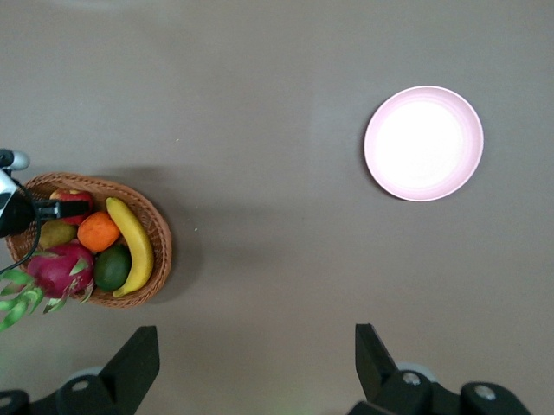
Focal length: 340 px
(1) If I'm looking through this camera, how far away is the green fruit at pixel column 112, row 266? Tell me briefly.
Solution: Depth: 24.8 inches.
(2) If I'm looking through this camera, how far away is the pink dragon fruit at pixel column 58, row 268? Tell me briefly.
Solution: Depth: 23.8 inches.
(3) If I'm looking through this camera, how far away is the pink plate at pixel column 423, row 144? Tell me briefly.
Solution: Depth: 23.2 inches.
(4) Measure the width of the pink plate at pixel column 423, row 144 from the image. Answer in a sentence.
Solution: That'd be about 7.9 inches.
(5) Give me the width of the green fruit at pixel column 112, row 266, please. Answer in a sentence.
Solution: I'd estimate 2.6 inches.
